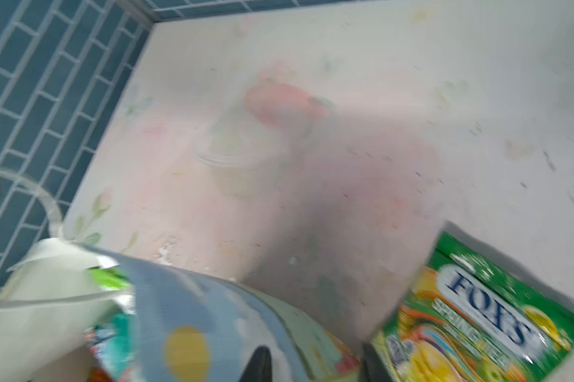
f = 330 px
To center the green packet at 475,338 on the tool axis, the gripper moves 151 mm to the right and 169 mm down.
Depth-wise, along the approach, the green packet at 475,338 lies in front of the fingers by 141 mm.
